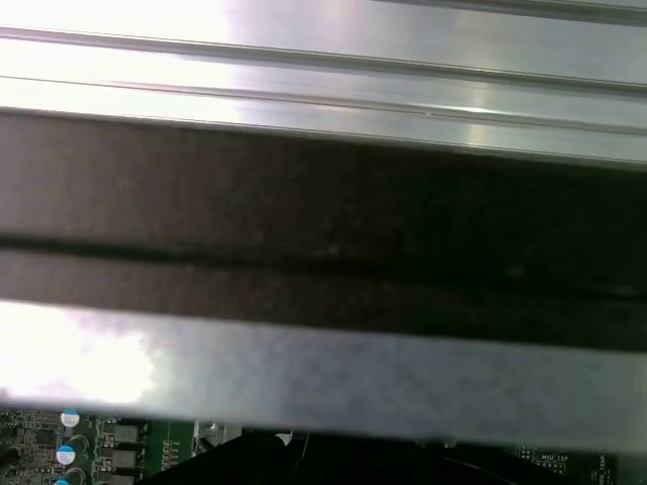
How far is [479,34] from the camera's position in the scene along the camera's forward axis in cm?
19.2

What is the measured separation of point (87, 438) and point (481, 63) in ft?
0.814

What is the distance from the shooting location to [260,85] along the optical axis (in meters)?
0.196

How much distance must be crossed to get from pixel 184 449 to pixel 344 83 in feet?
0.601

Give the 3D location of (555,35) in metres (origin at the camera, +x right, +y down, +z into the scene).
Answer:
(0.113, -0.103, 0.191)

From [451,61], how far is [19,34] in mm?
210

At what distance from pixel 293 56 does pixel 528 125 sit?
12.0cm

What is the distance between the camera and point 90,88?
0.195m

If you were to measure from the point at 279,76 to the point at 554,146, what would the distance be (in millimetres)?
139

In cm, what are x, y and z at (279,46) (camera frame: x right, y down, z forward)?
(-2.1, -9.7, 19.2)

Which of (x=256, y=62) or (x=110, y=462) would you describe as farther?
(x=256, y=62)

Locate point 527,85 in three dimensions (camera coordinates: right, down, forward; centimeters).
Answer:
(10.0, -7.9, 19.3)

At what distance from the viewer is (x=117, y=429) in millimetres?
165

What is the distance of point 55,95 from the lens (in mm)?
195

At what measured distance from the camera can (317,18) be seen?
0.193 meters

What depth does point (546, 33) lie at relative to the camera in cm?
19.1

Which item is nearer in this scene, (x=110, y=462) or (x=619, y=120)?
(x=110, y=462)

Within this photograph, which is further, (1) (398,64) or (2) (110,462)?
(1) (398,64)

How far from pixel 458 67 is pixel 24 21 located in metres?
0.210

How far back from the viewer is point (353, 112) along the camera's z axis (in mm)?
197

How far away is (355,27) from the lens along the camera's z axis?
0.633ft
